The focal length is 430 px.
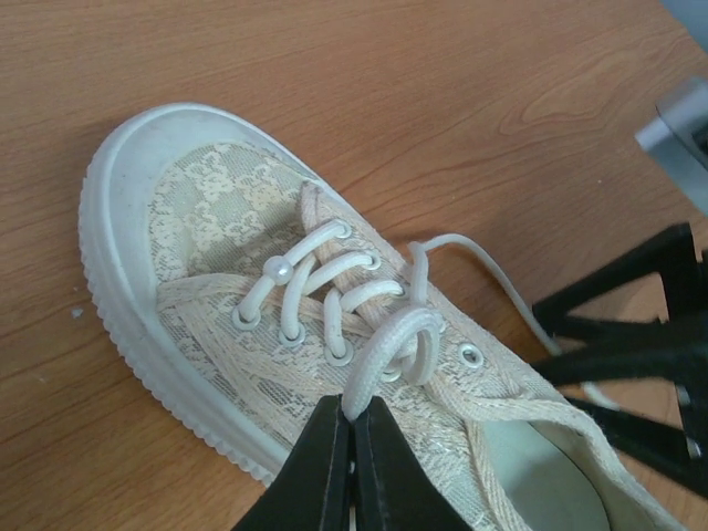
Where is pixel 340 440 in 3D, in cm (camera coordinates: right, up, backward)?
(-0.2, -3.0, -7.6)

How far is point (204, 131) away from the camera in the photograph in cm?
15.7

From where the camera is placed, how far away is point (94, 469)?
0.149 metres

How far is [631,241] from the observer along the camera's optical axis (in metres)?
0.286

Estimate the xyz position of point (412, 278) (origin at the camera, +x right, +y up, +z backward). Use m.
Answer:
(0.020, -0.003, -0.140)

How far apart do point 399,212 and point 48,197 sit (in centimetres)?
16.2

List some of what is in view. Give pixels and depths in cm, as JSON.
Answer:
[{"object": "shoe", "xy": [210, 221], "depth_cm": 15.1}]

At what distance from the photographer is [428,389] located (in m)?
0.121

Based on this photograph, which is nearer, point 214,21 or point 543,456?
point 543,456

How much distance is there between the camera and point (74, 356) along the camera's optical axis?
0.160 meters

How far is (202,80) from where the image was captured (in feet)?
0.737

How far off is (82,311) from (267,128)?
12.3 centimetres

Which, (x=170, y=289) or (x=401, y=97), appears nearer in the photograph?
(x=170, y=289)

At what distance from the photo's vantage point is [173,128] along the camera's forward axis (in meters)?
0.153

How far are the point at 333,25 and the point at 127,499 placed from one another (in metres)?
0.272

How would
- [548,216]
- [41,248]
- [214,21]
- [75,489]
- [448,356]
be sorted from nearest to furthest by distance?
[448,356], [75,489], [41,248], [214,21], [548,216]

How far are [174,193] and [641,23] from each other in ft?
1.557

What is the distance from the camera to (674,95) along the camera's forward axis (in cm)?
14.2
